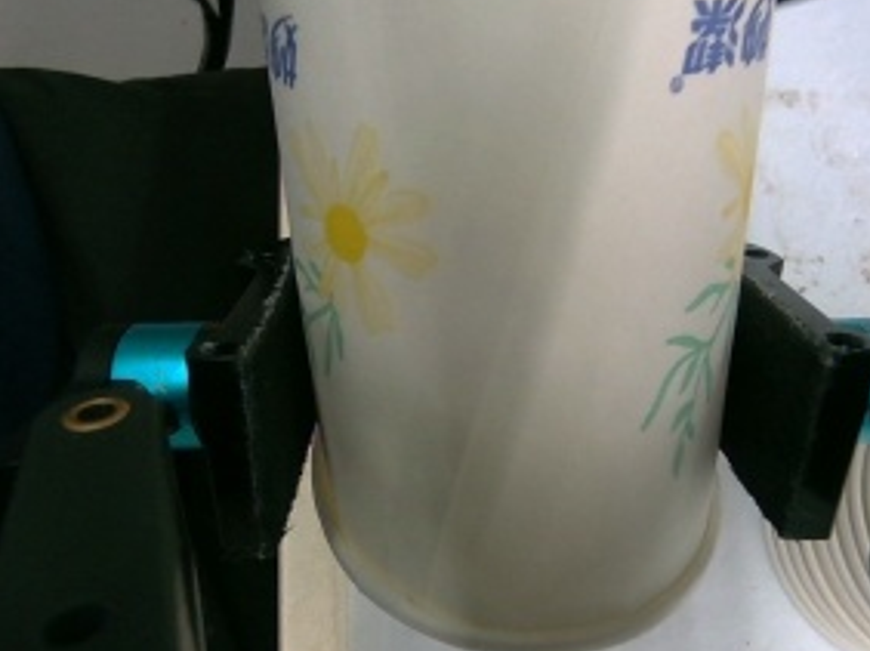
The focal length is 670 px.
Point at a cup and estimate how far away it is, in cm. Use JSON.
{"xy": [519, 87], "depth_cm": 6.4}
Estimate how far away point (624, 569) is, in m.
0.087
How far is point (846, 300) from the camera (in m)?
0.209
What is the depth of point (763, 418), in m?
0.087
